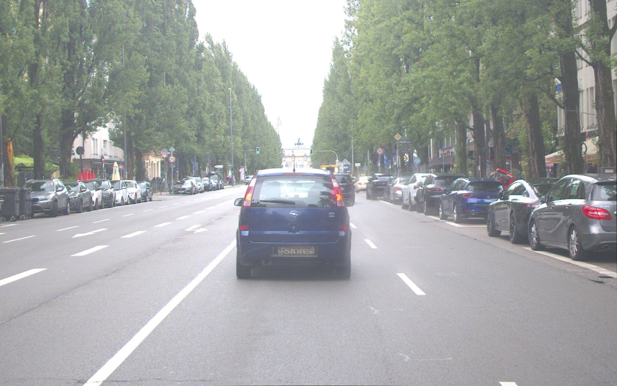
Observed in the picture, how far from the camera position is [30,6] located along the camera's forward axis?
203ft

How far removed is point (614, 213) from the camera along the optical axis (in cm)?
1868

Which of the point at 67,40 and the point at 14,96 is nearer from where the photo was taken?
the point at 14,96

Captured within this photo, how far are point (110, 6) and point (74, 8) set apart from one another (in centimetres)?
614

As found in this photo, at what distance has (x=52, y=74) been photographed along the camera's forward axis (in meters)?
61.3

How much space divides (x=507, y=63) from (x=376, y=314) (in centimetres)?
3056

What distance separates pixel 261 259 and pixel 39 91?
48585mm

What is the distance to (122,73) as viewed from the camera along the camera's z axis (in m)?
76.0

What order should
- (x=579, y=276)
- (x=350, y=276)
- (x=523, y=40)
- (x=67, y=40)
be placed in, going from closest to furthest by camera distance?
(x=350, y=276)
(x=579, y=276)
(x=523, y=40)
(x=67, y=40)

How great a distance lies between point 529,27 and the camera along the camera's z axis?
43.2 meters

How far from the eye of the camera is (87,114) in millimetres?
77537

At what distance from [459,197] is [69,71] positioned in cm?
3216

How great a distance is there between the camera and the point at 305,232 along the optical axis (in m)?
15.0

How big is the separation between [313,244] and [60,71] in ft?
161

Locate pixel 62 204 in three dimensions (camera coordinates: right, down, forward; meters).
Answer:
(-10.52, 0.68, 47.53)

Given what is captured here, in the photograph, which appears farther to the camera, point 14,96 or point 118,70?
point 118,70

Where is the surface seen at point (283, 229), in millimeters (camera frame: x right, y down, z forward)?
(-312, 550, 15088)

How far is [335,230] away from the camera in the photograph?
15013 mm

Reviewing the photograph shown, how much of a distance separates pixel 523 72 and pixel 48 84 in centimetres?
3028

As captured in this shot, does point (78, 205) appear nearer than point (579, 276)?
No

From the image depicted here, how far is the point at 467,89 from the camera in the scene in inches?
2195

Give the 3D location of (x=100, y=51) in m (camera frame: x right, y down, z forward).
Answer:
(-14.20, -9.37, 75.90)

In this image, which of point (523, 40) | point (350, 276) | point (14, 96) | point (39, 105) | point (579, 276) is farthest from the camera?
point (39, 105)
